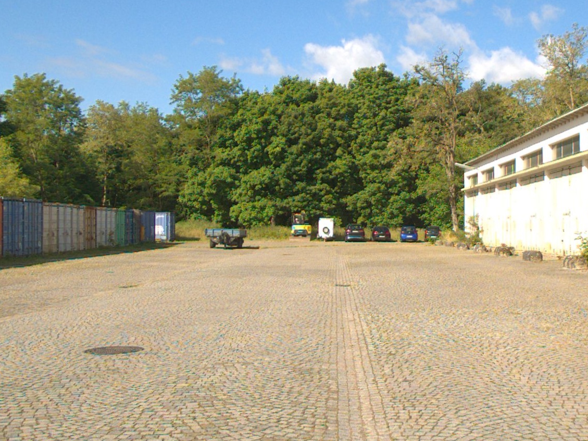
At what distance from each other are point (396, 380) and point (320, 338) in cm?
363

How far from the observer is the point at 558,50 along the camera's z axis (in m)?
65.2

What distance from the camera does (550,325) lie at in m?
12.1

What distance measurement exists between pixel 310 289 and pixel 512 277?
5.94 m

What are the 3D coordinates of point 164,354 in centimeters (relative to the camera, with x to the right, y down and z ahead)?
(-162, 160, 1073)

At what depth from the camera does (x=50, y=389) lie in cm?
846

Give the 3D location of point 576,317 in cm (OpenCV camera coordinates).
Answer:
(445, 146, 1299)

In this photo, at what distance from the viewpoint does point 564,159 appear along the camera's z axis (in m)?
33.9

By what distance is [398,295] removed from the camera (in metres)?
19.4

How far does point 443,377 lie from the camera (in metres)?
8.55

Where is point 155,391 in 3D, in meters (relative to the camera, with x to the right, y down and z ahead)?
(-1.32, 1.55, 8.15)

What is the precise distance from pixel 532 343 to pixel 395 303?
6850 millimetres

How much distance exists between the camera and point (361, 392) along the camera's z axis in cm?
816

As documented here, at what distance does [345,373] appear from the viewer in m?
9.20

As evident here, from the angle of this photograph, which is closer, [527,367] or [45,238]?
[527,367]

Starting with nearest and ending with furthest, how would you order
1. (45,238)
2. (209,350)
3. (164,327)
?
(209,350) → (164,327) → (45,238)

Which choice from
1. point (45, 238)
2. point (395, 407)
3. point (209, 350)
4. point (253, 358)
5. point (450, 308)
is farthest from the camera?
point (45, 238)

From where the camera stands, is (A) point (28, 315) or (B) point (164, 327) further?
(A) point (28, 315)

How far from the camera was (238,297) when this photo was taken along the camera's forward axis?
64.5ft

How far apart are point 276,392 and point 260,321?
250 inches

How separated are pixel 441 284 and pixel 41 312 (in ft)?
33.9

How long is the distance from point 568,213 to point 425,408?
29762 mm

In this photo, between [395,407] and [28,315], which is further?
[28,315]
